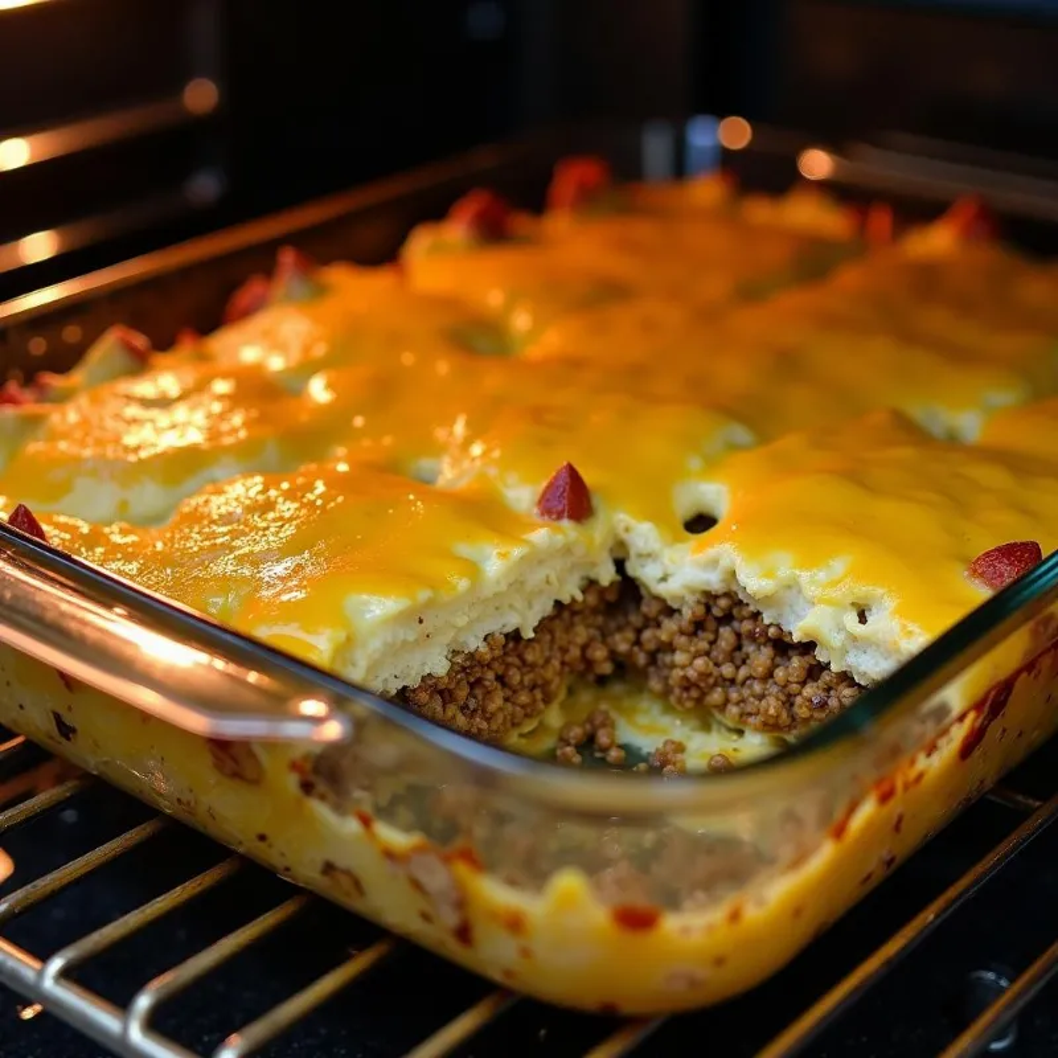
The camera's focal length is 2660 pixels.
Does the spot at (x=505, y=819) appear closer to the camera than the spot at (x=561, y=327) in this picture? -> yep
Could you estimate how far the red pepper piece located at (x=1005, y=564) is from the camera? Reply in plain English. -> The red pepper piece located at (x=1005, y=564) sits 0.66 m from the camera.
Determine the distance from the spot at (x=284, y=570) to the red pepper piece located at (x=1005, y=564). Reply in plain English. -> Taking depth into account, the spot at (x=284, y=570) and the red pepper piece located at (x=1005, y=564) are 0.18 m apart.
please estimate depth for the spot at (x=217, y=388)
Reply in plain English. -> The depth at the spot at (x=217, y=388) is 0.79 m.
